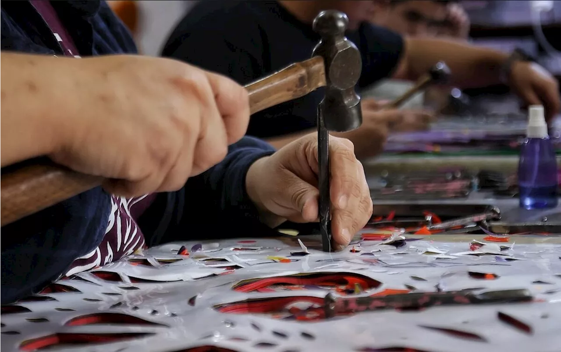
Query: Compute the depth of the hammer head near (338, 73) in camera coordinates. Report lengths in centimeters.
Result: approximately 74.4 centimeters
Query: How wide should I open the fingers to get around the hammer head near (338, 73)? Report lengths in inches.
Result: approximately 1.1 inches
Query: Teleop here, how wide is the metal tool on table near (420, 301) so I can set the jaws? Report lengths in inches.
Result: approximately 0.4 inches
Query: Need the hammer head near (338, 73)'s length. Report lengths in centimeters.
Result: approximately 10.0 centimeters
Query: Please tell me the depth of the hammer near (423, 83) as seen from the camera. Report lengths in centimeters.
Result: approximately 161.3 centimeters
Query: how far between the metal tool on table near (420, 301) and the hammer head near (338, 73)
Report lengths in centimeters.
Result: approximately 20.4 centimeters
